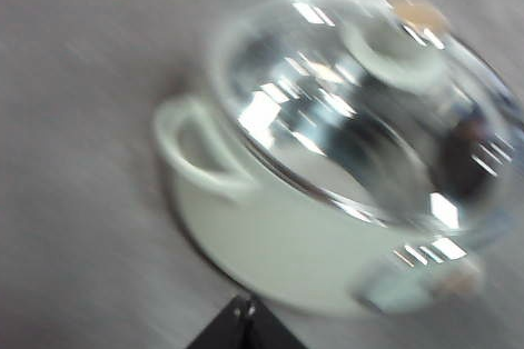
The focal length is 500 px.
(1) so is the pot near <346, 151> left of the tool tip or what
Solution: no
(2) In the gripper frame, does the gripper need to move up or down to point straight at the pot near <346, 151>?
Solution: down
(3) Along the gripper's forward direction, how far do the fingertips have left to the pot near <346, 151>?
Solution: approximately 14.8in
